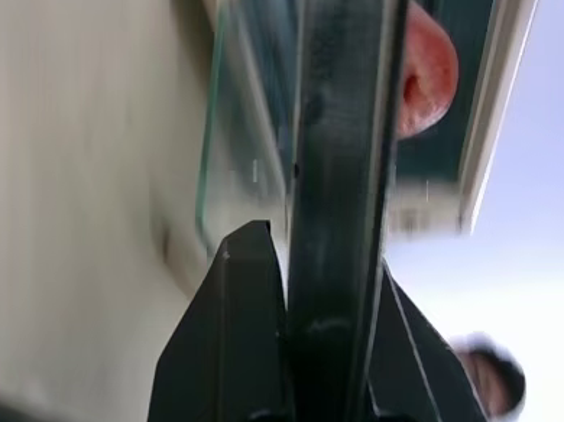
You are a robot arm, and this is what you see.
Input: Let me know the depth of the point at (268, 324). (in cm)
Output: Somewhere near 6.9 cm.
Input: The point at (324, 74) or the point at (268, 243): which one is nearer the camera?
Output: Looks like the point at (324, 74).
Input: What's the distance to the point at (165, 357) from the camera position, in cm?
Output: I'd estimate 6.7 cm.
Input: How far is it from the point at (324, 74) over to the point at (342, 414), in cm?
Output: My estimate is 3.6 cm.
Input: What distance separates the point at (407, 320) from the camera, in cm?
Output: The camera is 7.3 cm from the point at (407, 320).
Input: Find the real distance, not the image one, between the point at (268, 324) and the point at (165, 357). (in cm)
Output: It's about 1.3 cm.
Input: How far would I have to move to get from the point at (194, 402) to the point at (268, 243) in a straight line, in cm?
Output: Roughly 3.0 cm in a straight line.
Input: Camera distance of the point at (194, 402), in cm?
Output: The depth is 6.1 cm.
